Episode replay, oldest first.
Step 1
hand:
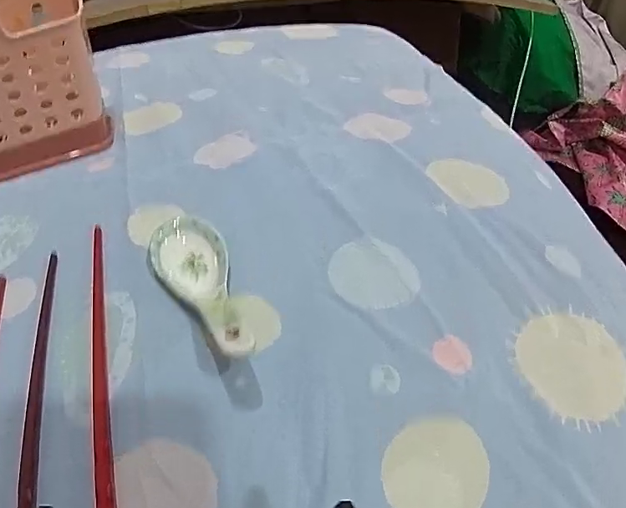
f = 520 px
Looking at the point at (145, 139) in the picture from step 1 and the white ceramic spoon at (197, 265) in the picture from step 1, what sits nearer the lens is the white ceramic spoon at (197, 265) in the picture from step 1.
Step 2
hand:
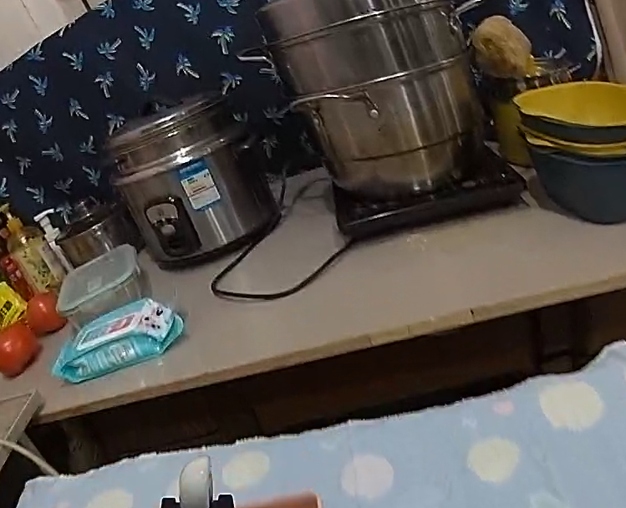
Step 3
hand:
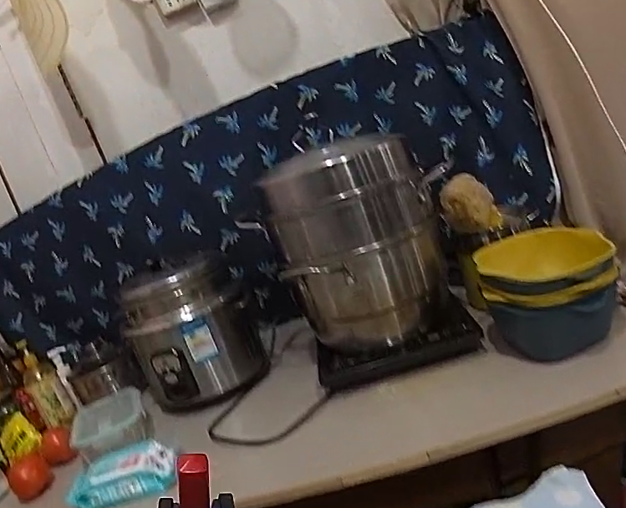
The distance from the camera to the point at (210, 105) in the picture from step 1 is 39.5 centimeters.
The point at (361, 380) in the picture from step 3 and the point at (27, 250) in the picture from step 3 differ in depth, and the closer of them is the point at (361, 380) in the picture from step 3.
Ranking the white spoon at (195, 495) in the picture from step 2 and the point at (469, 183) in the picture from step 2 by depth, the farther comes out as the point at (469, 183) in the picture from step 2.
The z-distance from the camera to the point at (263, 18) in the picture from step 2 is 69.5 centimeters.
